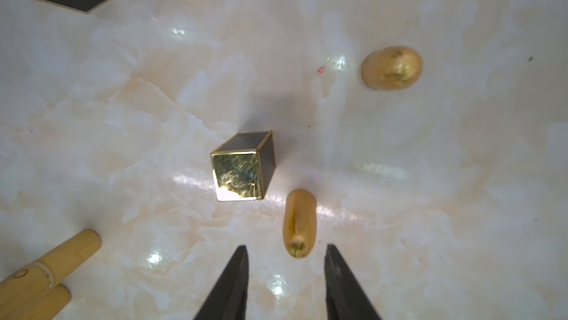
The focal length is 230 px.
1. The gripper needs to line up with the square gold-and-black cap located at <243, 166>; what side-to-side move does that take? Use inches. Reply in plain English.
It's 0.8 inches left.
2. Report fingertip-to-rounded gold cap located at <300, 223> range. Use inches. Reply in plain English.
Something like 0.8 inches.
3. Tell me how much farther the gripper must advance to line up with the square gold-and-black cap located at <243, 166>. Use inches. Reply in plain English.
Approximately 0.9 inches.
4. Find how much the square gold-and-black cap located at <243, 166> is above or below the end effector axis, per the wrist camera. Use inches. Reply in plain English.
Around 1.1 inches up, I think.
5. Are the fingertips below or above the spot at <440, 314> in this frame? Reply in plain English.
The fingertips appear above the spot at <440, 314> in the frame.
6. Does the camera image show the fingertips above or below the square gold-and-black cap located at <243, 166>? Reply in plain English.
The fingertips appear below the square gold-and-black cap located at <243, 166> in the camera image.
